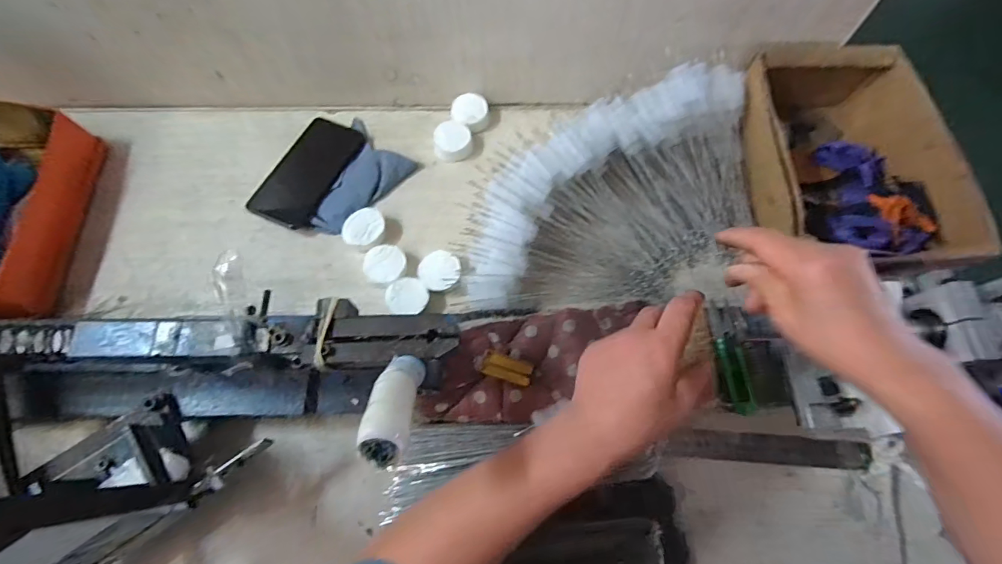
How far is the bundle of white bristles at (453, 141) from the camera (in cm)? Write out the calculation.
Edge pixels: (452, 120), (452, 162)
Real span: about 5.5 cm
Span in the image = 162 - 120 = 42 px
Focal length: about 440 px
Distance = focal length * real span / span in the image = 440 * 5.5 / 42 = 57.6 cm
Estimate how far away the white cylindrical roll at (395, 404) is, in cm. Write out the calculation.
Edge pixels: (409, 355), (373, 464)
Real span: about 6.8 cm
Span in the image = sqrt((409 - 373)^2 + (464 - 355)^2) = 115 px
Distance = focal length * real span / span in the image = 440 * 6.8 / 115 = 26.0 cm
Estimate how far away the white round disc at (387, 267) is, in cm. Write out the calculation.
Edge pixels: (362, 264), (406, 264)
Real span: about 5.2 cm
Span in the image = 406 - 362 = 44 px
Distance = focal length * real span / span in the image = 440 * 5.2 / 44 = 52.0 cm
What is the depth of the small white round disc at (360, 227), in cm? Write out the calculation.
Edge pixels: (341, 226), (385, 226)
Real span: about 5.2 cm
Span in the image = 385 - 341 = 44 px
Distance = focal length * real span / span in the image = 440 * 5.2 / 44 = 52.0 cm
